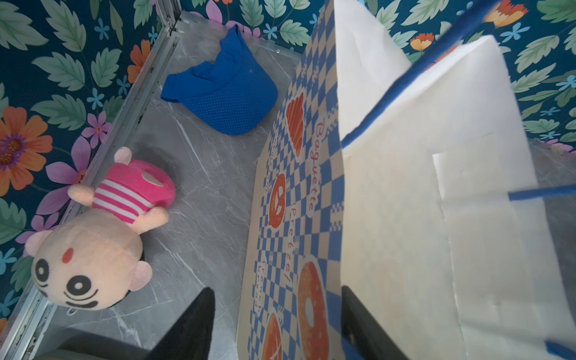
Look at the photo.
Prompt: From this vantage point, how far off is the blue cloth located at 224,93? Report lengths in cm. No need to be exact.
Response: 36 centimetres.

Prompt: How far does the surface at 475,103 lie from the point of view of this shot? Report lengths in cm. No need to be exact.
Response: 14 centimetres.

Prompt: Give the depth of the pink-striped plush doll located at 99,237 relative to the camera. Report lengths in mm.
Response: 221 millimetres.

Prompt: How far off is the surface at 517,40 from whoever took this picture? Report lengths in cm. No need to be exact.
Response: 40 centimetres.

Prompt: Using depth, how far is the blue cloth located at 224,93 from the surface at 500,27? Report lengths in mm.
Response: 498 millimetres.

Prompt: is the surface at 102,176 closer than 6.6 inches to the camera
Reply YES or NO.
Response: NO.

